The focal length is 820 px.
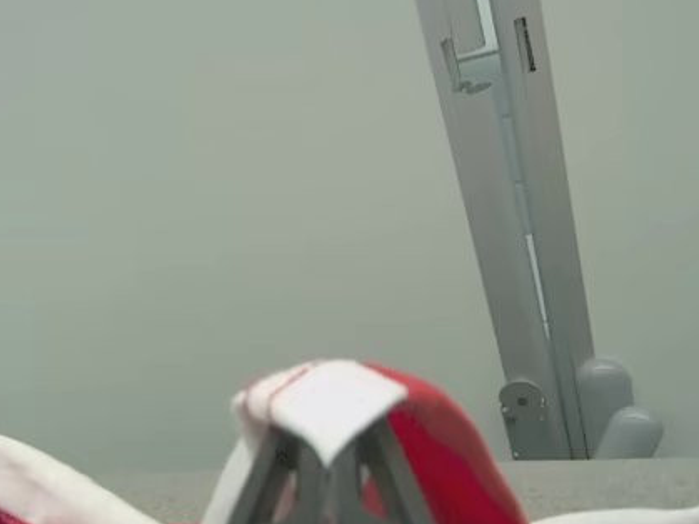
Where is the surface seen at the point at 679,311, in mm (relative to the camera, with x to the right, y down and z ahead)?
(224, 35, 573)

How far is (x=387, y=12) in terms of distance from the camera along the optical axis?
53.4 centimetres

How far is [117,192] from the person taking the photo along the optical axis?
2.113 feet

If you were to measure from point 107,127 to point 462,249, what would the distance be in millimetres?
280

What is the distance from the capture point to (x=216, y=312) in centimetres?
66.8

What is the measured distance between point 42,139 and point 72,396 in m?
0.249

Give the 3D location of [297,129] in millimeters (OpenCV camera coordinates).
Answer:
(-37, -91, 583)

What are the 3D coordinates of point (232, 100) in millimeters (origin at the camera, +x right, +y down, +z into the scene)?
(-82, -111, 586)

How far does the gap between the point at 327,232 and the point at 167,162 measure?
0.434 feet

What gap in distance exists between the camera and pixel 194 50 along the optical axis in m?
0.577

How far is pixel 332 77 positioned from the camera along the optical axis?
22.09 inches

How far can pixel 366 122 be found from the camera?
1.863ft

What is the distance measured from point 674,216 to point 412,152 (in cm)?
17.4

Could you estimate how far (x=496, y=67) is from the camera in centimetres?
53.9

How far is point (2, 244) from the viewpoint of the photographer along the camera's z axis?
2.296ft

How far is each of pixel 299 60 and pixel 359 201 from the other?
0.104 metres

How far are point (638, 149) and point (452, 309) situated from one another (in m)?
0.165

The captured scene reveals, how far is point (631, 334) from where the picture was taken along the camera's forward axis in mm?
591
